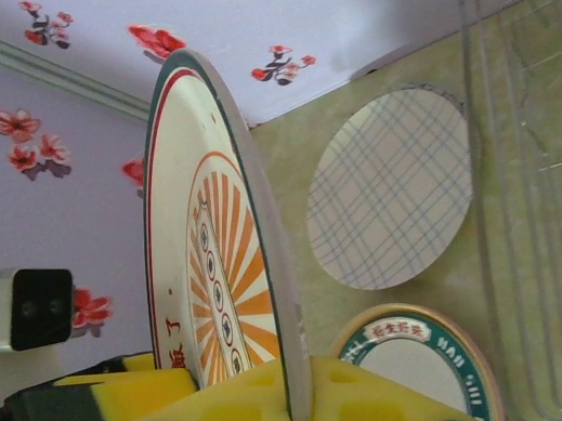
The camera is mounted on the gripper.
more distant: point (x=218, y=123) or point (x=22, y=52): point (x=22, y=52)
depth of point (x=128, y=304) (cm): 77.9
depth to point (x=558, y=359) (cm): 33.9
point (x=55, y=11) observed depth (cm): 59.6
